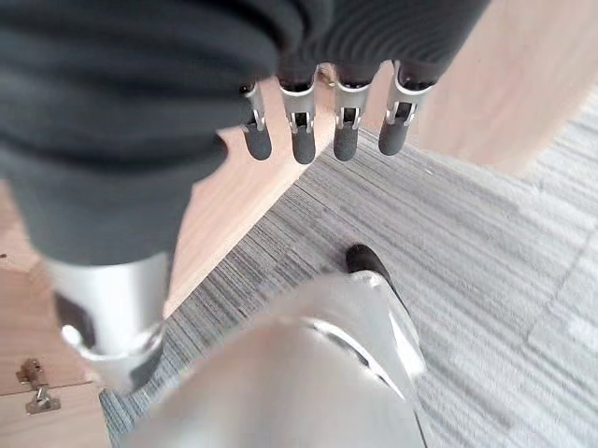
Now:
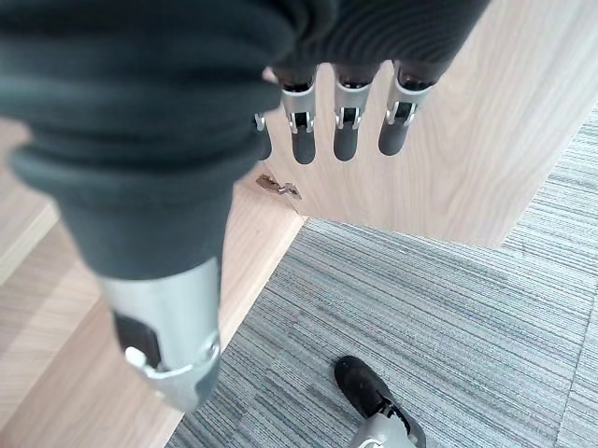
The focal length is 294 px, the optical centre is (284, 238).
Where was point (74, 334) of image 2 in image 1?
hidden
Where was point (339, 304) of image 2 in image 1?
[361, 208]
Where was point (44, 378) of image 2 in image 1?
hidden
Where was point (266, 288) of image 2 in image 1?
[295, 185]
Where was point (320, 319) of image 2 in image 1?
[341, 217]
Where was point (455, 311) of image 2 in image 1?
[465, 228]
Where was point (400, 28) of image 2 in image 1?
on the gripper
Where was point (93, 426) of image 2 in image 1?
hidden
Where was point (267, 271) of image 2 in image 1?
[299, 169]
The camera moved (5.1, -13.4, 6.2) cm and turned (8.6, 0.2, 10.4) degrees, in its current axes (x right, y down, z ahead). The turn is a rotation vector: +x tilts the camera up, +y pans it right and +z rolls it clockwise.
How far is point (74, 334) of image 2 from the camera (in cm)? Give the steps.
Same point in image 1: hidden, so can't triangulate
Estimated depth ≈ 59.7 cm
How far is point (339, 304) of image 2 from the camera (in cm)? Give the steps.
Same point in image 1: (361, 208)
Lens distortion: small
Corrected for the turn = (361, 208) rotated by (-8.6, -0.2, -10.4) degrees = (357, 239)
Parallax in y = 239 - 304 = -65 px
Pixels from centre = 239 - 238 = 1 px
Depth = (focal length × move down - pixels from centre × move ahead) / parallax = (294 × (-13.4) - 1 × 6.2) / (-65) = (-3939.6 - 6.2) / (-65) = -3945.8 / (-65) = 60.7 cm
